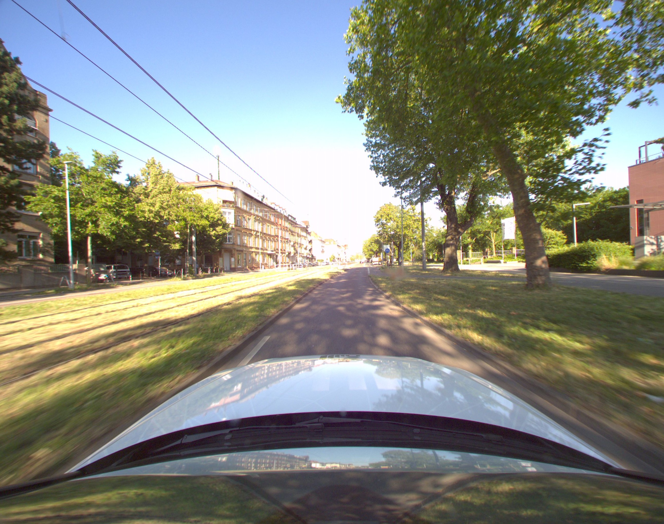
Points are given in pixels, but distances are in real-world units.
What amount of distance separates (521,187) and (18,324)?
14659 millimetres

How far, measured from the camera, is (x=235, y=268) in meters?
47.2

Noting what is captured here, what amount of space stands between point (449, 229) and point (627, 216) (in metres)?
45.2

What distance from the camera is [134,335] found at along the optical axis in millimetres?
4767

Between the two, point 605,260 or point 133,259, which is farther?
point 133,259

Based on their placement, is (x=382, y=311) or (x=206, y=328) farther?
(x=382, y=311)

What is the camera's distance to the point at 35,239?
85.1 feet

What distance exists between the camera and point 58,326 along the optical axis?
18.1 feet

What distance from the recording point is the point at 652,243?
2384 centimetres

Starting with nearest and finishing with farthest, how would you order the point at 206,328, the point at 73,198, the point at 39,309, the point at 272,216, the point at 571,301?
the point at 206,328 < the point at 571,301 < the point at 39,309 < the point at 73,198 < the point at 272,216

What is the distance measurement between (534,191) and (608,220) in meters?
63.5

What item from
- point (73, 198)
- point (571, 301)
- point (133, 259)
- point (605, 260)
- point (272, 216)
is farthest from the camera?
point (272, 216)

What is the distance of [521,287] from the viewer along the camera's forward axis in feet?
29.7

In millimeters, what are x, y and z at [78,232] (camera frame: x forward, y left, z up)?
(18924, 19686, 2071)

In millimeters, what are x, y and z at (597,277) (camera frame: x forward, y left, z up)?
(11695, -12292, -782)

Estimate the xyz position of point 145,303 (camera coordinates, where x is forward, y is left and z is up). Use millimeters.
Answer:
(8759, 6726, -1500)

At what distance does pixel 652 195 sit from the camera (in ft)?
107

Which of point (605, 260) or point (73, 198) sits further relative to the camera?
point (73, 198)

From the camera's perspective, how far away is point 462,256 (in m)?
50.0

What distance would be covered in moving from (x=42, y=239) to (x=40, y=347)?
3368cm

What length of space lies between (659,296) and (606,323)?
3.28m

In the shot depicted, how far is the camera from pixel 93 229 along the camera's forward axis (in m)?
18.9

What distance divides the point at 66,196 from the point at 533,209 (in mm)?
27382
